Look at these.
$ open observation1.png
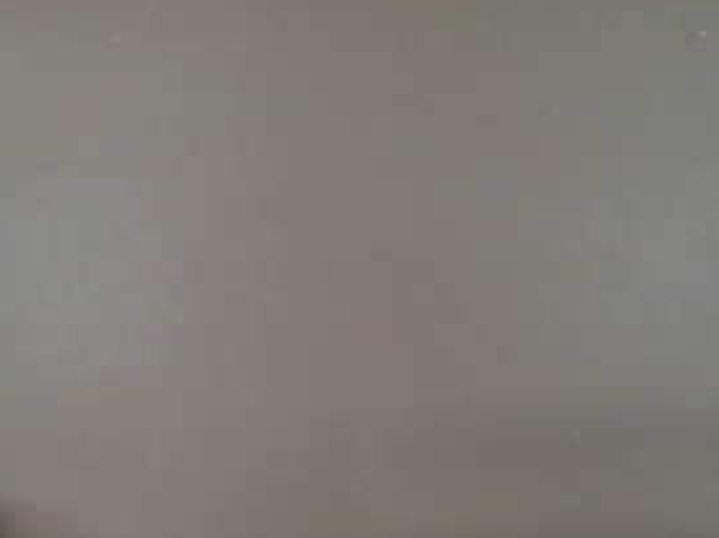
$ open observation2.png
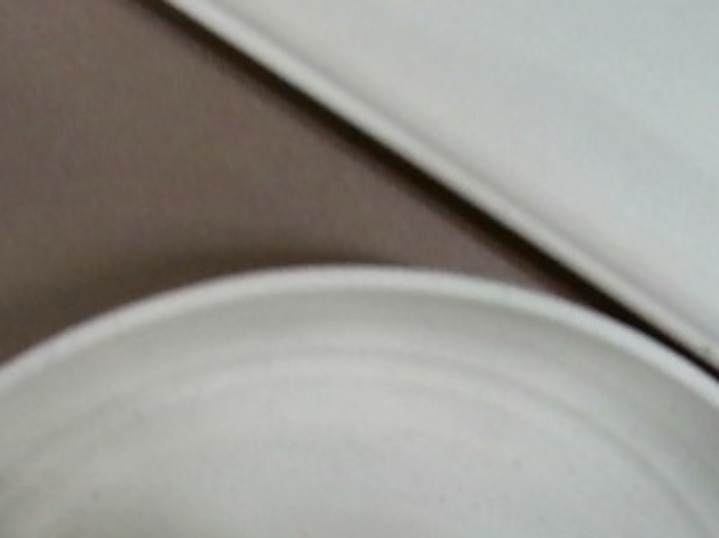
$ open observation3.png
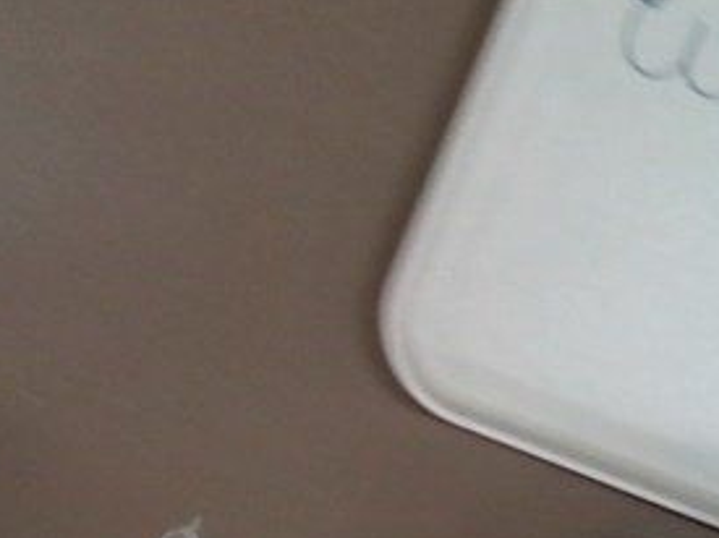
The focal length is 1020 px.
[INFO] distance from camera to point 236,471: 33 cm
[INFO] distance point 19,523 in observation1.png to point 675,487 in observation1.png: 40 cm
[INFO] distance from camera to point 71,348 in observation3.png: 33 cm
